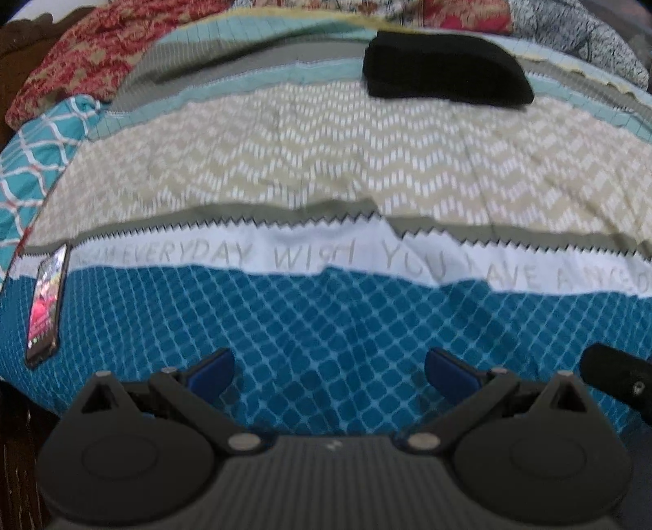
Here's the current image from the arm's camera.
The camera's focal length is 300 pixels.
The straight-line distance between the patterned bedspread at column 326, row 163 and the black pants at column 446, row 71 is 20 cm.
The distance from the camera to the patterned bedspread at column 326, row 163 is 26 cm.
Pixel column 263, row 383 appears at a camera distance of 17 cm.
Of pixel column 588, row 303 and the black pants at column 446, row 71, the more remote from the camera is the black pants at column 446, row 71.
From where the picture was taken, pixel column 529, row 169 is about 24 cm away.
The range from the camera to pixel column 151, row 73 is 47 cm.
